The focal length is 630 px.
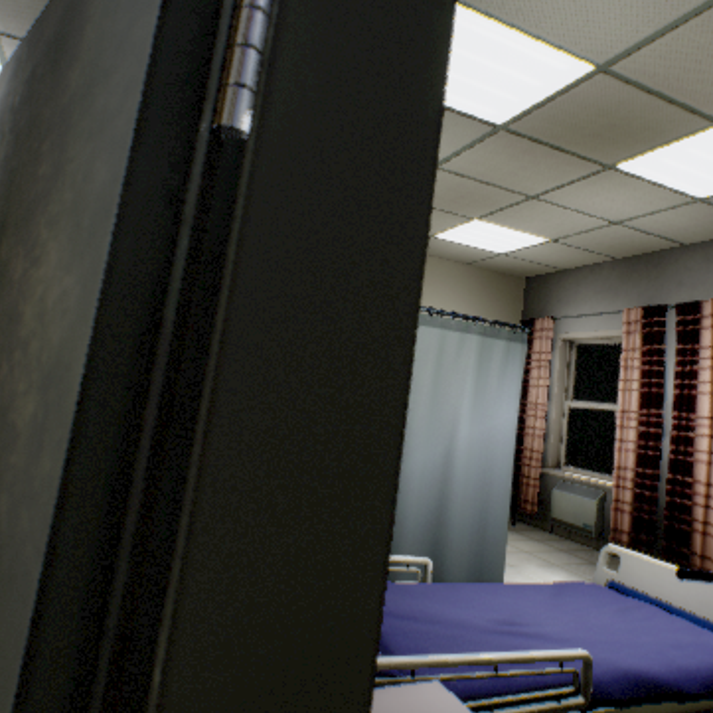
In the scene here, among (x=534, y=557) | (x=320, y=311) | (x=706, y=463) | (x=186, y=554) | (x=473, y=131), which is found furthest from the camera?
(x=534, y=557)

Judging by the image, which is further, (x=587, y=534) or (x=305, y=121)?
(x=587, y=534)

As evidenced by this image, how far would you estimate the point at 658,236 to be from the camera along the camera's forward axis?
5.94m

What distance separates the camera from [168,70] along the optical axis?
67cm

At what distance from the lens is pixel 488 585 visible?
9.26ft

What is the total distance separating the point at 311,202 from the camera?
648mm

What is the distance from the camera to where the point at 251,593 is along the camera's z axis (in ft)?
2.06

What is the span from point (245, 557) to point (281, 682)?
0.40ft

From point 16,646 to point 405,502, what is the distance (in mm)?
2880

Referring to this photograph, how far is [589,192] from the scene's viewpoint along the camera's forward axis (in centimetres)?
503

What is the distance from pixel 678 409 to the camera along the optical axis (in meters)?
5.78

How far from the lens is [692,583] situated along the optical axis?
8.56 ft

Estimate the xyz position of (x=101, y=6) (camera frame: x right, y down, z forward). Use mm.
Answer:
(-340, -479, 883)

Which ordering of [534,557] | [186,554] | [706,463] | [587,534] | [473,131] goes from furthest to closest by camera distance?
[587,534] > [534,557] > [706,463] > [473,131] > [186,554]

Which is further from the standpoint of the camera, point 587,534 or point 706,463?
point 587,534

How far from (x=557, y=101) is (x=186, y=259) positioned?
3578mm

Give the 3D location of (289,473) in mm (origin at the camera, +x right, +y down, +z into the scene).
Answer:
(-59, 109, 640)

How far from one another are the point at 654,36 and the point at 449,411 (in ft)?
7.34

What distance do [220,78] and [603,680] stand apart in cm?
203

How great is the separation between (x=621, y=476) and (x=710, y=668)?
4.64m

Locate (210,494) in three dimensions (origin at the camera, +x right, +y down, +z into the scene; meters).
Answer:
(-0.13, 0.12, 0.62)

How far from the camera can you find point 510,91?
360cm

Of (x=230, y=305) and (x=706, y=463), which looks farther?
(x=706, y=463)
